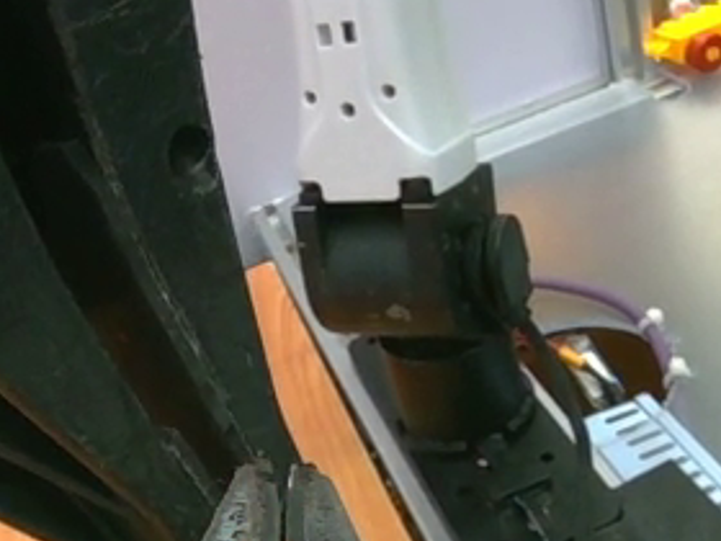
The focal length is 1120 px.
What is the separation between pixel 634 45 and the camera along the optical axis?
0.816 metres

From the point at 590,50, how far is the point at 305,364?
341mm

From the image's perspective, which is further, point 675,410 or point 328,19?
point 675,410

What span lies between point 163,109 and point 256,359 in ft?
0.127

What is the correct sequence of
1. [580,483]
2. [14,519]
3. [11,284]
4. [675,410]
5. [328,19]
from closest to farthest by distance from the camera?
[11,284], [14,519], [328,19], [580,483], [675,410]

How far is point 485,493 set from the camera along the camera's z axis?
49.9cm

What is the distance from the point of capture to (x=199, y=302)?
0.512 feet

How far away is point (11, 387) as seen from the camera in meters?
0.140

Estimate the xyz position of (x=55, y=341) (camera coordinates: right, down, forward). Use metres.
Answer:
(-0.040, 0.009, 0.144)

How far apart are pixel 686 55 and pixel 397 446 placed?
403 mm

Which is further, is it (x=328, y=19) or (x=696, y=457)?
(x=696, y=457)

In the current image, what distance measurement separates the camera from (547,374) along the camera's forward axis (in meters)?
0.560

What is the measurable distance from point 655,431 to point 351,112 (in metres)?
0.208

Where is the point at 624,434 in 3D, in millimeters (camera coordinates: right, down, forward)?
(122, 77, 523)

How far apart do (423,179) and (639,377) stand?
18.4 centimetres

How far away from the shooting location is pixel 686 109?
774mm

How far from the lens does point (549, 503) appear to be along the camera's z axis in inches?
19.00

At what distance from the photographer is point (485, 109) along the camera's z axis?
0.814 meters

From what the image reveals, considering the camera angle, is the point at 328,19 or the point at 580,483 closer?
the point at 328,19

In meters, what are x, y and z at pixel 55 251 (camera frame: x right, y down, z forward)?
(-0.044, -0.003, 0.160)

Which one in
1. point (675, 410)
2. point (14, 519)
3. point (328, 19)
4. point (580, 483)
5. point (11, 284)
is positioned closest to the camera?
point (11, 284)

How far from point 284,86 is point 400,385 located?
0.329 m

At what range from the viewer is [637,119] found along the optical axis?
2.552 feet
